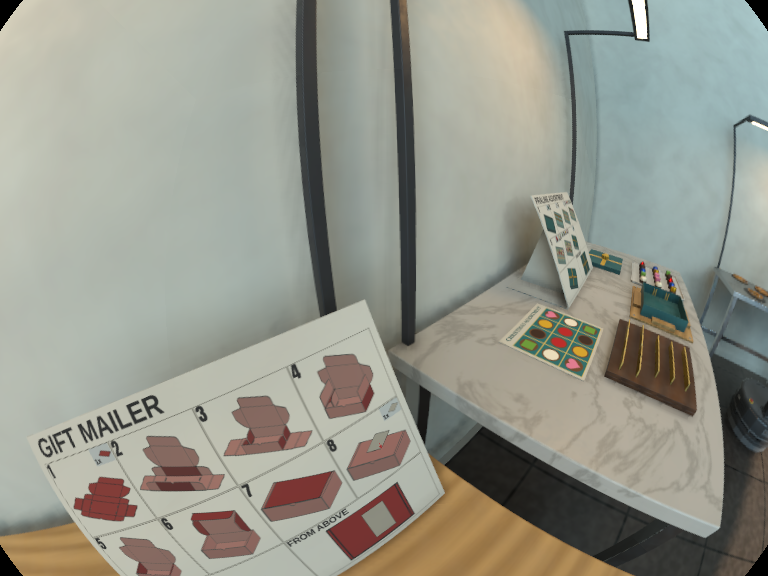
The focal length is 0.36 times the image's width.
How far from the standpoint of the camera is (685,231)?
134.3 centimetres

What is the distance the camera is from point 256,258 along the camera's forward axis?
1.131ft

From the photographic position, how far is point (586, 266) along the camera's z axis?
0.78 metres

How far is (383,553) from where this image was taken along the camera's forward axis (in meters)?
0.24

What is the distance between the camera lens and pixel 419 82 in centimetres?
41.8

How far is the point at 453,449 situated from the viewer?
92.6 cm

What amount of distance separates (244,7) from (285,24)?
6.6 centimetres

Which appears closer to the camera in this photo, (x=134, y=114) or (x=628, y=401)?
(x=134, y=114)

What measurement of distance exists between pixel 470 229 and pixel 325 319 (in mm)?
503

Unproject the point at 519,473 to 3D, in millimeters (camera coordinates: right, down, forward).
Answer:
(621, 850, 973)

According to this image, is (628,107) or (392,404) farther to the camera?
(628,107)

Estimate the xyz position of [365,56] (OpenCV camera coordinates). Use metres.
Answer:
(-0.029, -0.368, 0.335)

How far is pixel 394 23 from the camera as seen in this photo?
290 millimetres

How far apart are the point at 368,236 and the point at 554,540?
0.56m

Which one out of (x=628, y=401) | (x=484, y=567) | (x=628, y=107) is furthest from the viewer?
(x=628, y=107)

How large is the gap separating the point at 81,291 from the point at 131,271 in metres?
0.08

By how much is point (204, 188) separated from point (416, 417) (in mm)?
577

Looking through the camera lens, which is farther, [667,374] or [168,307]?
[667,374]

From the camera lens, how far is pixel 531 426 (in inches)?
12.89

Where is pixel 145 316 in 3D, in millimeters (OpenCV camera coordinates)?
(-298, 36, 257)

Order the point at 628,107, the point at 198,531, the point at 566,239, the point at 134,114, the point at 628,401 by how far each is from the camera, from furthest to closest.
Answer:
the point at 628,107 > the point at 566,239 > the point at 628,401 > the point at 134,114 > the point at 198,531

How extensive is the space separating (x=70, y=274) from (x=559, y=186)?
1.62m

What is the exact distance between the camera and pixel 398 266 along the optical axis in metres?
0.53
